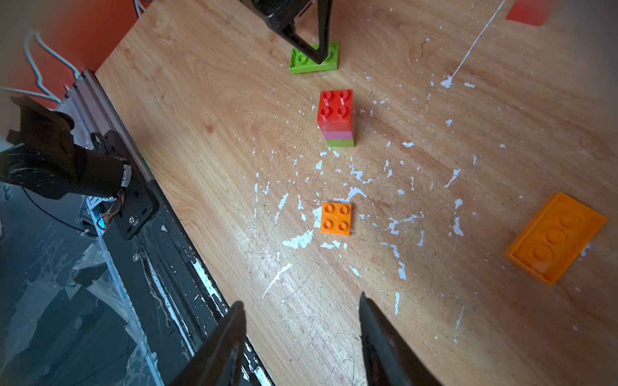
**After a quarter turn clockwise of the image, which of the lime green lego brick seen at (331,142) or the orange brick seen at (335,212) lies closer to the right edge?**
the lime green lego brick

**Which is safer from a crop that removes the bottom part of the photo, the lime green lego brick seen at (331,142) or the orange brick seen at (335,212)?**
the lime green lego brick

